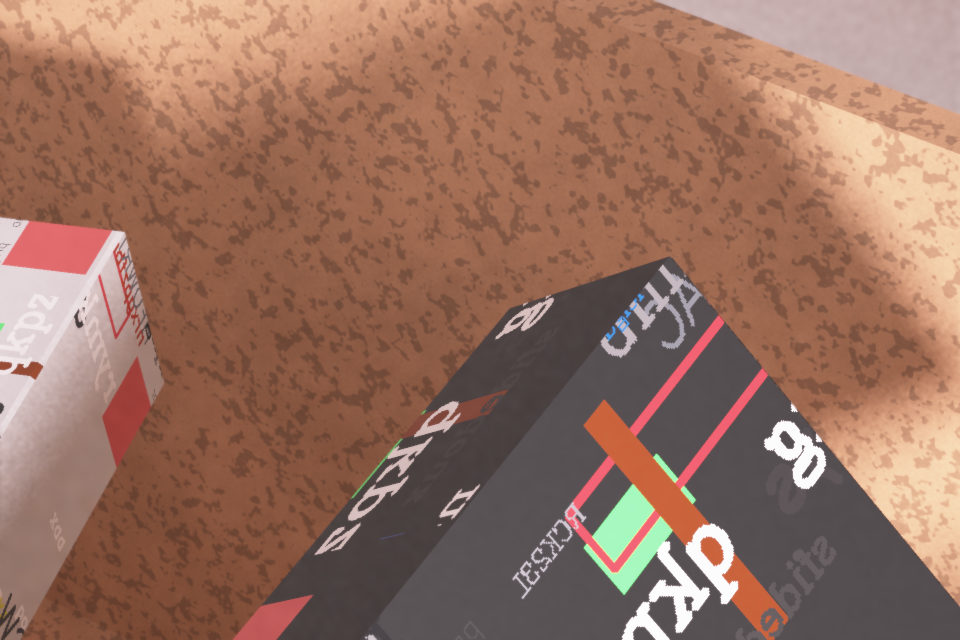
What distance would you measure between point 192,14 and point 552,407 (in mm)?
246

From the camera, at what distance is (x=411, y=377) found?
2.173 feet

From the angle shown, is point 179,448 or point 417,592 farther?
point 179,448

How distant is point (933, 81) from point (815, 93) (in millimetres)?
420

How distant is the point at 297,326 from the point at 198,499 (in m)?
0.07

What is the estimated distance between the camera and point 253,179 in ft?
2.16

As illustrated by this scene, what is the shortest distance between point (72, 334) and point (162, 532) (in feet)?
0.62

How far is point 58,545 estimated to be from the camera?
1.829 feet

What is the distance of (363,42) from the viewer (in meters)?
0.62

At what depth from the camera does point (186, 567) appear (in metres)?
0.74

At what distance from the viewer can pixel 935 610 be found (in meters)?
0.45

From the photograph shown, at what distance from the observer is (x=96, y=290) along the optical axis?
560 millimetres

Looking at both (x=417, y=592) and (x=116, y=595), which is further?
(x=116, y=595)

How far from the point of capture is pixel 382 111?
2.061 ft

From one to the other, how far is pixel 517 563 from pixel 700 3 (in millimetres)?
615

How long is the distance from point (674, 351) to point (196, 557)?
319mm

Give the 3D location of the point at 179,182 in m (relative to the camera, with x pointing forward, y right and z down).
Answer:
(0.672, -0.063, -0.029)

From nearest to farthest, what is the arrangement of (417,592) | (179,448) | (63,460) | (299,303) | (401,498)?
(417,592) < (401,498) < (63,460) < (299,303) < (179,448)

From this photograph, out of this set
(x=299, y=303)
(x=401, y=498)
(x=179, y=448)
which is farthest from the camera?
(x=179, y=448)

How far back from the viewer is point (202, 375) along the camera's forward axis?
0.70 m

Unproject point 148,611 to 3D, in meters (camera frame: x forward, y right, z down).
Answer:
(0.754, -0.078, 0.068)

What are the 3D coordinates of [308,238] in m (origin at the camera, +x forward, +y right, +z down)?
(0.659, -0.035, -0.017)

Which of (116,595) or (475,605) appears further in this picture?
(116,595)
